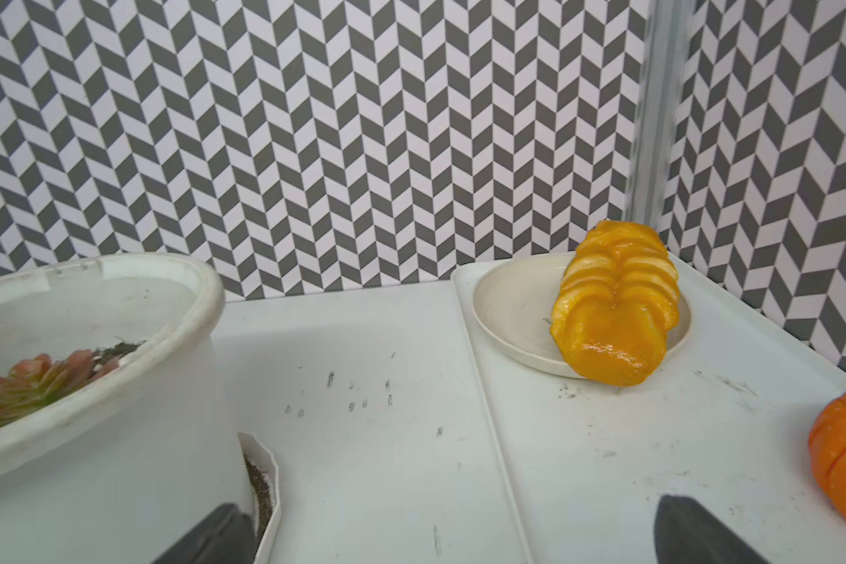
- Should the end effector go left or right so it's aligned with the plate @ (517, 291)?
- Right.
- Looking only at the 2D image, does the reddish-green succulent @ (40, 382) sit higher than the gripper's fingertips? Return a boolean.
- True.
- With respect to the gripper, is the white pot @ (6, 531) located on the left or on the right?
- Left.
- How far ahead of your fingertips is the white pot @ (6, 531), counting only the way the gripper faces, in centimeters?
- 2 cm.
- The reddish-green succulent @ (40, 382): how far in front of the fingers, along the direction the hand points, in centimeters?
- 9 cm.
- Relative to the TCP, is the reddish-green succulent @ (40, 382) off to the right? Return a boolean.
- False
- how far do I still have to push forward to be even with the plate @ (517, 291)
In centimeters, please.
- 36 cm.
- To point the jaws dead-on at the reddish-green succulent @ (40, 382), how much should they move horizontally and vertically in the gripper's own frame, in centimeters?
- Left: 18 cm and down: 4 cm.
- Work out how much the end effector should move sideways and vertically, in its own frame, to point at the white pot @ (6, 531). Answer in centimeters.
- Left: 13 cm and down: 4 cm.
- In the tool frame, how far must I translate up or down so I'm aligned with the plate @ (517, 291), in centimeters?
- Down: 15 cm.
